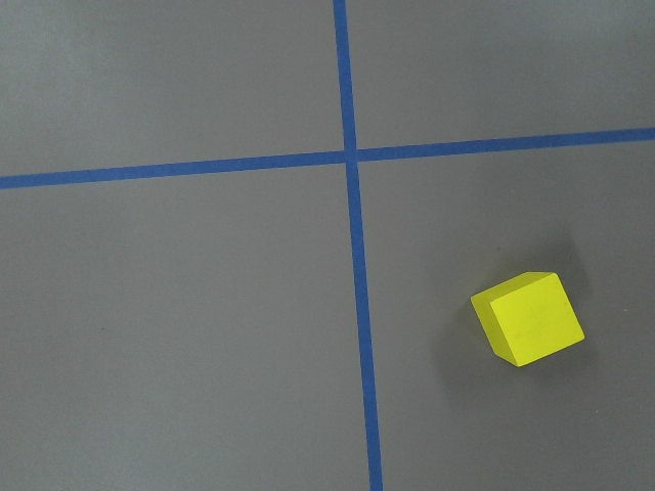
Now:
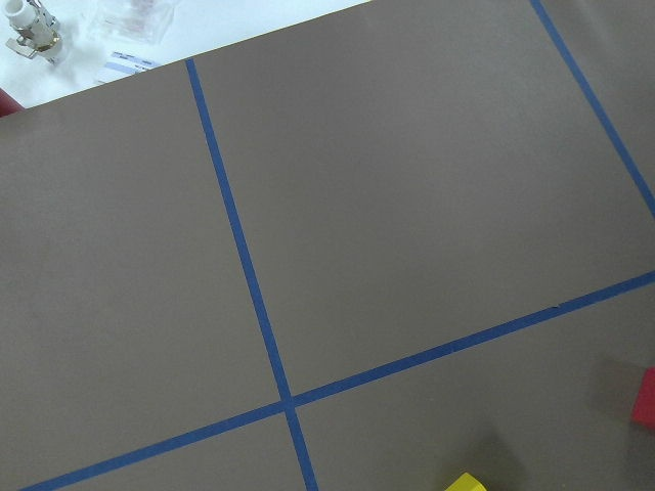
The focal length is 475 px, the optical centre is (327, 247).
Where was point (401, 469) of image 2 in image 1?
[457, 251]
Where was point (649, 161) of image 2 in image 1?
out of view
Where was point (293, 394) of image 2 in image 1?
[358, 147]
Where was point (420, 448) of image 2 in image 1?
[482, 236]
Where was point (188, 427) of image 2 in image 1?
[236, 152]
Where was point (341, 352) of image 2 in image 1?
[424, 115]
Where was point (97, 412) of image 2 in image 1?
[137, 112]
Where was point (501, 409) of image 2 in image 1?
[583, 219]
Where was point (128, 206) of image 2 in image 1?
out of view
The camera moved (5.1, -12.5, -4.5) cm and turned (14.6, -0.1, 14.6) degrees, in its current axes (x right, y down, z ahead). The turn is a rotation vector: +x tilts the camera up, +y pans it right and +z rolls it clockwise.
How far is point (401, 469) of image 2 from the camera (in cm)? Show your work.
Same point in image 1: (457, 251)
Lens distortion: small
Corrected for the turn = (457, 251) rotated by (-14.6, 0.1, -14.6) degrees = (474, 339)
Parallax in y = 339 - 469 = -130 px
Pixels from centre = 339 - 247 = 92 px
Depth = (focal length · move down - pixels from centre · move ahead) / parallax = (475 · (-12.5) - 92 · (-4.5)) / (-130) = (-5937.5 - (-414)) / (-130) = -5523.5 / (-130) = 42.5 cm
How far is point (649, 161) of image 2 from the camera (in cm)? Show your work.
Same point in image 1: out of view, so can't triangulate
Depth ≈ 48.8 cm
